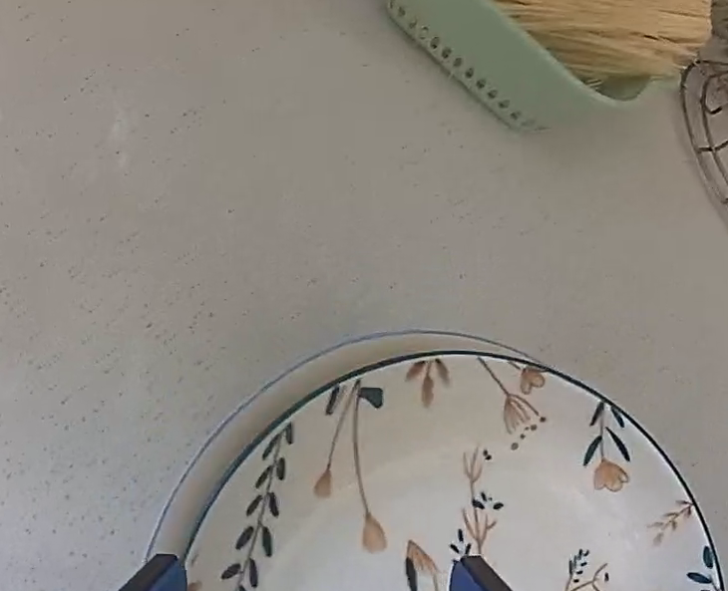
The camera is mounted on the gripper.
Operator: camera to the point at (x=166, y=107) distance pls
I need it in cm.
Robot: 27.2 centimetres.
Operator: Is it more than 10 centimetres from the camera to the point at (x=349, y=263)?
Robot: Yep.
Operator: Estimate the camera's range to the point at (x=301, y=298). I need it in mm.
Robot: 266 millimetres.
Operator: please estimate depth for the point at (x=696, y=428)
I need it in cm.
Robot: 33.0 centimetres.
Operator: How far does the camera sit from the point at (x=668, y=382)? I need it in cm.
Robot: 33.1 centimetres.
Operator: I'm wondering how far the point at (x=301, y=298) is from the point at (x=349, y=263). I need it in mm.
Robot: 25 millimetres.
